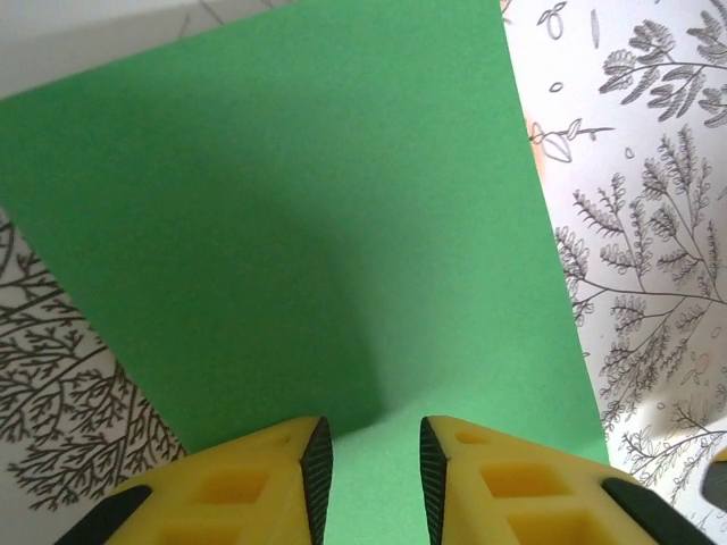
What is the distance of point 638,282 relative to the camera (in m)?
0.141

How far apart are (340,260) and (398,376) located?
31 millimetres

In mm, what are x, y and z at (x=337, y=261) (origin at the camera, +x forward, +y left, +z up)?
(87, 6, 2)

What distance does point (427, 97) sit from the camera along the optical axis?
9.1 centimetres

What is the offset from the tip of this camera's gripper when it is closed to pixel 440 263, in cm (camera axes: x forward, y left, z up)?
(0.6, -1.5, 3.6)

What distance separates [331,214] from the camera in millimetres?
85

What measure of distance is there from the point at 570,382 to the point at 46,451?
127mm

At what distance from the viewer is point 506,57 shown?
0.322 feet

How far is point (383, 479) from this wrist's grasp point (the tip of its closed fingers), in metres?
0.017

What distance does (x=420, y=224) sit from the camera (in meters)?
0.095

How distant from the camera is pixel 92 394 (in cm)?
7.2

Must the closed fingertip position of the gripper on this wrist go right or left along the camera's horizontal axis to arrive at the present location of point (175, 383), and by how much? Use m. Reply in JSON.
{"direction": "left", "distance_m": 0.035}

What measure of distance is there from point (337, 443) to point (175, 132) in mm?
69

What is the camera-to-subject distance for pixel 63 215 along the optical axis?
0.212ft

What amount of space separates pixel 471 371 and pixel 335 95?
72 mm

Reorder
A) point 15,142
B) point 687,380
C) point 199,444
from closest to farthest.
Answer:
point 15,142 → point 199,444 → point 687,380

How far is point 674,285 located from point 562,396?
6.2 centimetres

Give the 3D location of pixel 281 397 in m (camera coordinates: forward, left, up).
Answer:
(0.087, 0.017, -0.024)

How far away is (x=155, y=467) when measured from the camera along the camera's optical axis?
3.10 inches

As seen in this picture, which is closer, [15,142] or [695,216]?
[15,142]

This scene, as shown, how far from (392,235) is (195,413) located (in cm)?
5.1

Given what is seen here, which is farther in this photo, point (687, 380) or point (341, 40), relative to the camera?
point (687, 380)

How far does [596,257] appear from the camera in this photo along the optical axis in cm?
12.8

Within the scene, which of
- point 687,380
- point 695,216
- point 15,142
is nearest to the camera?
point 15,142

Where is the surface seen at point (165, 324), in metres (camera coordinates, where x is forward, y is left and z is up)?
(0.074, 0.034, -0.009)

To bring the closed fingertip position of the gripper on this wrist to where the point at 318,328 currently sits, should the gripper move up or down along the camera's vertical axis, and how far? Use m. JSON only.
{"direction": "up", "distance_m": 0.023}

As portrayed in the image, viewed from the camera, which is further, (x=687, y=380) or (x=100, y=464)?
(x=687, y=380)
